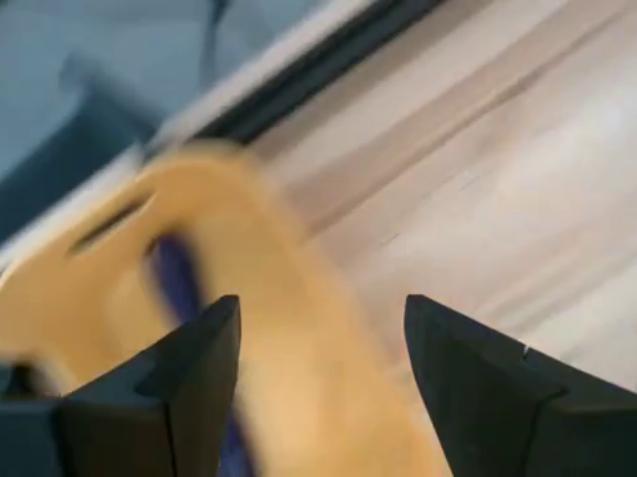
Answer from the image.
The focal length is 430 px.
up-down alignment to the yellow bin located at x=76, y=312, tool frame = Down 62 millimeters.
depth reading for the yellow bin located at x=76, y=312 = 237 millimeters.
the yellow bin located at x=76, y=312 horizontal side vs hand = Left.
